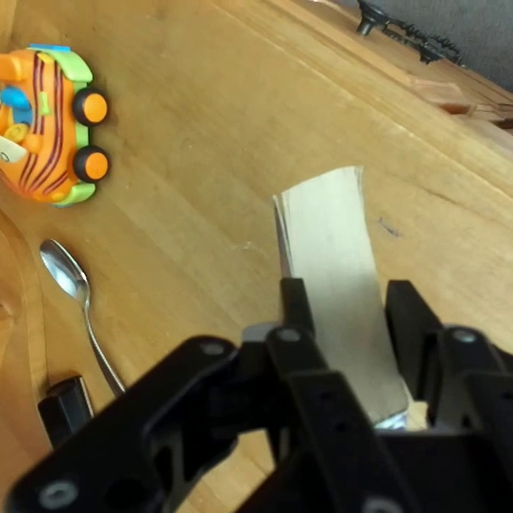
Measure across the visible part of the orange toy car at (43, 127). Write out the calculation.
Real size ≈ 11.5 cm
Opposite edges: (42, 45), (44, 201)
Size in the image = √((44 - 42)² + (201 - 45)²) = 156 px
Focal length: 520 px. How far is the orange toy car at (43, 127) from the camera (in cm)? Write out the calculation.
Depth = focal length · real size / size in the image = 520 · 11.5 / 156 = 38.3 cm
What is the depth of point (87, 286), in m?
0.459
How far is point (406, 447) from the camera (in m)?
0.092
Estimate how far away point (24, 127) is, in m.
0.395
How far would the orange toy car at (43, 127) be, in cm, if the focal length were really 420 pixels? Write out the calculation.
Depth = focal length · real size / size in the image = 420 · 11.5 / 156 = 31.0 cm
